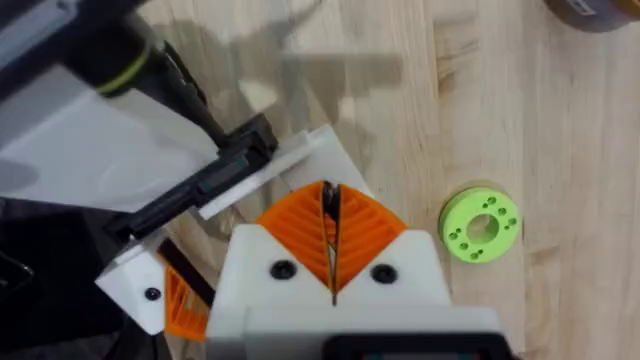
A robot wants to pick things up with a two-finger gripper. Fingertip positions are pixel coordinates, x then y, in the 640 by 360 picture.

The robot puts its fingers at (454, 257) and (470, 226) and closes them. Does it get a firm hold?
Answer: Yes

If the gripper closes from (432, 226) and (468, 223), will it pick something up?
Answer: Yes

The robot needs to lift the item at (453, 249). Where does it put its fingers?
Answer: [[433, 240], [475, 225]]

